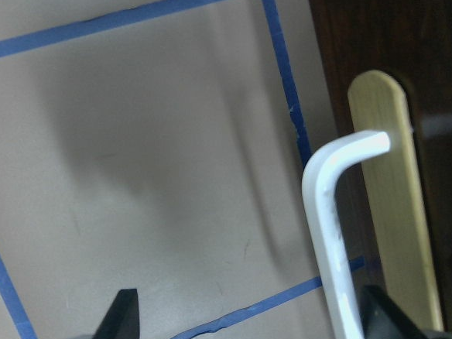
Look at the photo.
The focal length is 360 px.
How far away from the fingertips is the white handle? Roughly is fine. My estimate: 0.09 m.
